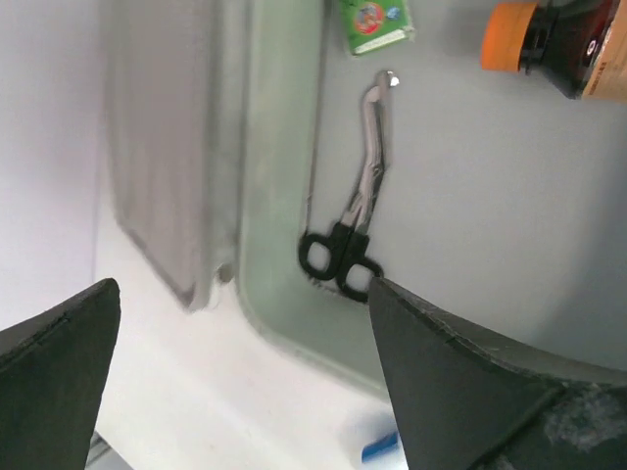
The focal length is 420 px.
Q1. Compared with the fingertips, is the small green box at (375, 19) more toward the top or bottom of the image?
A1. Top

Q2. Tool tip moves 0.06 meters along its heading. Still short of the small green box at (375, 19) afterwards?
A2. Yes

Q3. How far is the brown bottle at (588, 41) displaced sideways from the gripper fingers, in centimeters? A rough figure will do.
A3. 13 centimeters right

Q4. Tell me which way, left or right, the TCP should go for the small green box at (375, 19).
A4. Right

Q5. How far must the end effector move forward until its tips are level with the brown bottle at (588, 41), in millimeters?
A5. Roughly 78 millimeters

